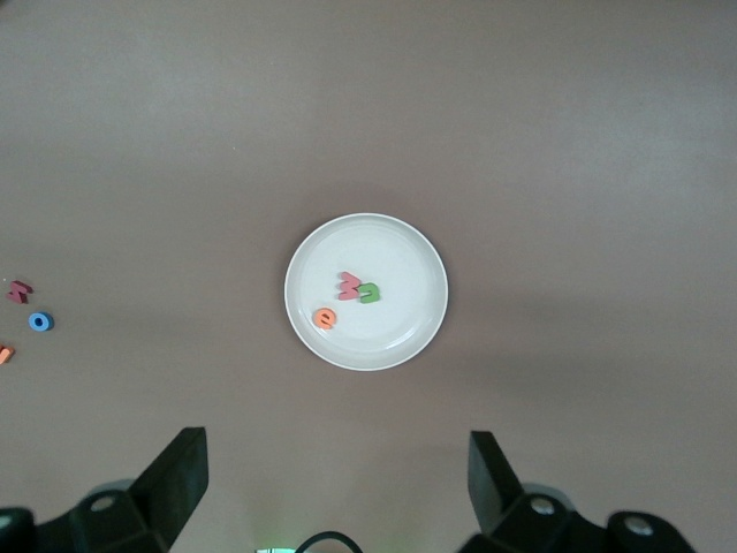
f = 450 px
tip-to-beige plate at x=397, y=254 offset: Right by 5 centimetres, up by 4 centimetres and forward by 39 centimetres
